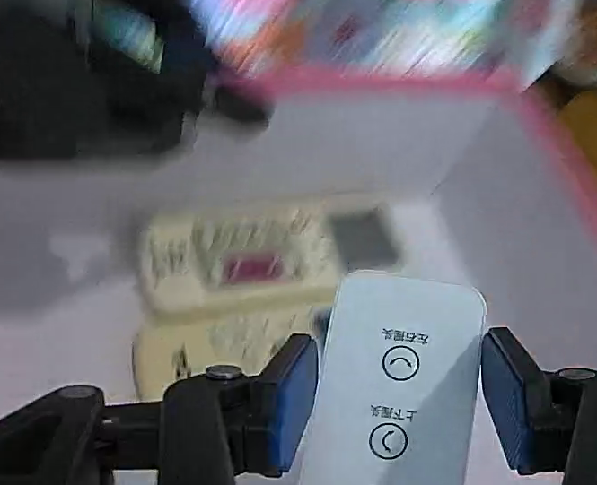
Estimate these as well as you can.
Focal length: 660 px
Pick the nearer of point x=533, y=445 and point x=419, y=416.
Point x=533, y=445.

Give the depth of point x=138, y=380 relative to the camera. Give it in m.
Roughly 0.28 metres.

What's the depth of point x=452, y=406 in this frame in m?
Roughly 0.13 metres.

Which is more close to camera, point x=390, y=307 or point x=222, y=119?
Point x=390, y=307.

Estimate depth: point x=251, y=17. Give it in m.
Roughly 0.90 metres.

